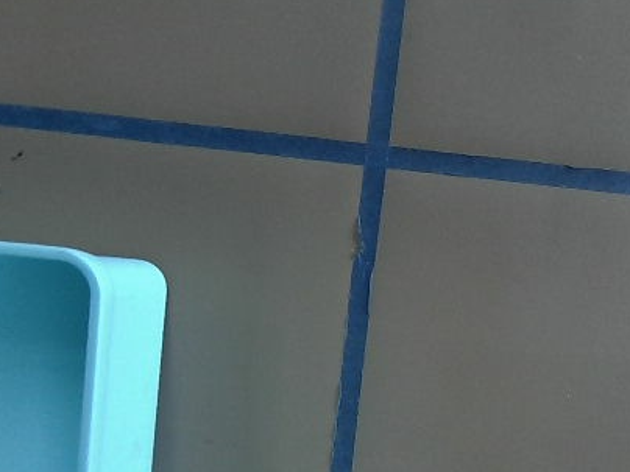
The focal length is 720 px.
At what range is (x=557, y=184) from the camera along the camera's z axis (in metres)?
0.323

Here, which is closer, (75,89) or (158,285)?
(158,285)

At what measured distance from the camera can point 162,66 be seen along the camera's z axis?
338mm

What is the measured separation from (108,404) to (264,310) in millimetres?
98

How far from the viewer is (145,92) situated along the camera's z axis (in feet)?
1.112

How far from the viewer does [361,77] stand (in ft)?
1.085

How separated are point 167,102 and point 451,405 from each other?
0.190 meters

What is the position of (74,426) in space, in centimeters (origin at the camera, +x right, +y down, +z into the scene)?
(-10.9, 8.7, 33.6)

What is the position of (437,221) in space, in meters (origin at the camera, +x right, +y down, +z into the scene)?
(0.056, -0.007, 0.327)

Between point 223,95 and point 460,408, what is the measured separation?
180 millimetres

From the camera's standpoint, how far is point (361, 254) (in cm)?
33.0

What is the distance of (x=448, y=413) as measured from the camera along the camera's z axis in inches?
12.86

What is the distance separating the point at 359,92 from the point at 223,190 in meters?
0.076

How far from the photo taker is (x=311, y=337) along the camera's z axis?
0.332m

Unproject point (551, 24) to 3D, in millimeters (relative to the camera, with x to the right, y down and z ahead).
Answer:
(106, -96, 323)

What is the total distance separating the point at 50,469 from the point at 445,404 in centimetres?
18.3

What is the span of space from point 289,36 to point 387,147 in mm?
66

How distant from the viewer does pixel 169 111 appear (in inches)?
13.30

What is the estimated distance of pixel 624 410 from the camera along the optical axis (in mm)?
319
